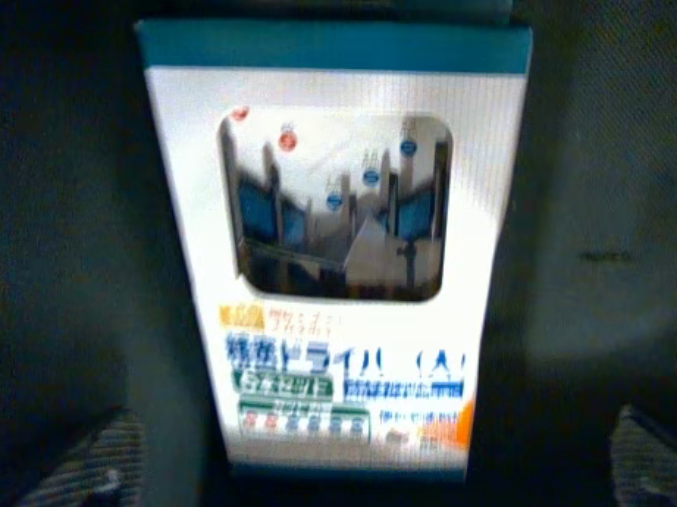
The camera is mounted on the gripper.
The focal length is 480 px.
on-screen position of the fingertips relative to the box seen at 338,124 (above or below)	Below.
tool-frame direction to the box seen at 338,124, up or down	Up.
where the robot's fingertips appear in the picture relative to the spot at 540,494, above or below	Above.
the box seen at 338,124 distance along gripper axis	0.032 meters.
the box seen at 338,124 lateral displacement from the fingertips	Left: 0.011 meters.
